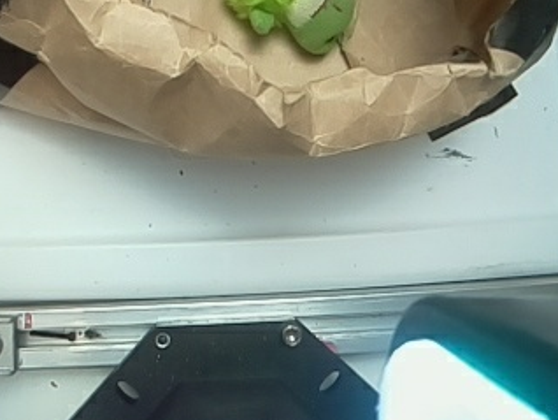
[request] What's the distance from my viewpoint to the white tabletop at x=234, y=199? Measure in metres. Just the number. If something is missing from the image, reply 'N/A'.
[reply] 0.30
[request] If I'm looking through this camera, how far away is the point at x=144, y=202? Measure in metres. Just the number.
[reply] 0.29
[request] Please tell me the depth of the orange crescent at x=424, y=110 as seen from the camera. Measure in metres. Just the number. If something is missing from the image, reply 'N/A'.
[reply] N/A
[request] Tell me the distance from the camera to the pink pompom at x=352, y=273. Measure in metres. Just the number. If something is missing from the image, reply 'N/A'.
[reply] N/A
